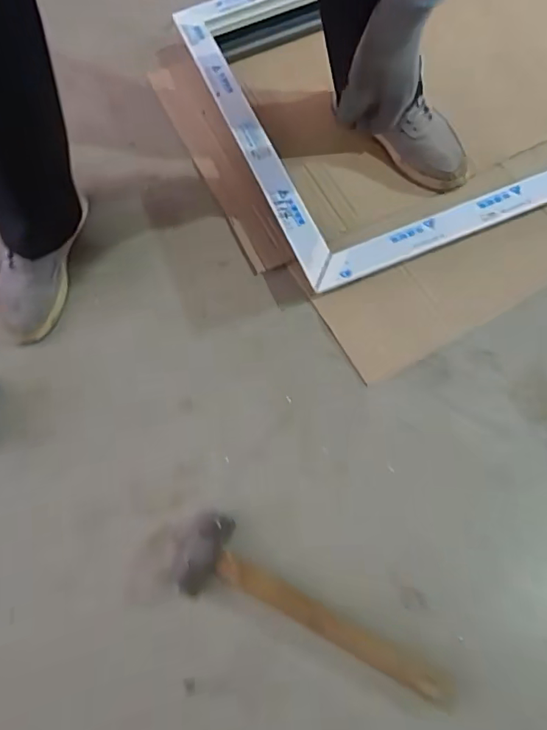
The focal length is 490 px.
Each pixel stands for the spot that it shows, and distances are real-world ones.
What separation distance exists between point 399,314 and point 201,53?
57.0 centimetres

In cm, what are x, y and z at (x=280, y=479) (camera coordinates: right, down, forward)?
(1.0, 15.7, 67.7)

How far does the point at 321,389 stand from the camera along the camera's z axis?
70.7cm

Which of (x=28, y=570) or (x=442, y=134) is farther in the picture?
(x=442, y=134)

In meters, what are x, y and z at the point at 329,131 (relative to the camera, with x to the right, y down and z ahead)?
(0.100, -0.418, 0.881)

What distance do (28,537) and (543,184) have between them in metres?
0.89

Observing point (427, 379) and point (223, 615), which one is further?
point (427, 379)

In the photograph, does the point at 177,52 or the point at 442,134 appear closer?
the point at 442,134

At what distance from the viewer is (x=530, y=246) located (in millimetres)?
768

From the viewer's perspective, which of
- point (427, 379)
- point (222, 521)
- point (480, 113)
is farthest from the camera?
point (480, 113)

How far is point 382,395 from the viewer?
0.70 metres

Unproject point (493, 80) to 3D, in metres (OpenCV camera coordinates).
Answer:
(0.484, -0.626, 1.083)

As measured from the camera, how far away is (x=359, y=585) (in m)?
0.63

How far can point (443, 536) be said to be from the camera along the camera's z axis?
2.039 ft

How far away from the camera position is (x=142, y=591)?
2.086 ft

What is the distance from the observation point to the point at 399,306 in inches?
29.51

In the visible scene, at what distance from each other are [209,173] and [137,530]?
60.3cm

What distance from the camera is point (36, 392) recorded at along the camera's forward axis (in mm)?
731

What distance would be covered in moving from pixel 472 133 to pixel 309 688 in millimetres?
1082

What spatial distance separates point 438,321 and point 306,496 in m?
0.33

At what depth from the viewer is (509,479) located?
2.119 feet

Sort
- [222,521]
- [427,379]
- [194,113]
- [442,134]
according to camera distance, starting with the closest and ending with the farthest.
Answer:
[222,521]
[427,379]
[442,134]
[194,113]

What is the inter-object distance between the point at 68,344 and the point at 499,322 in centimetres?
65.3
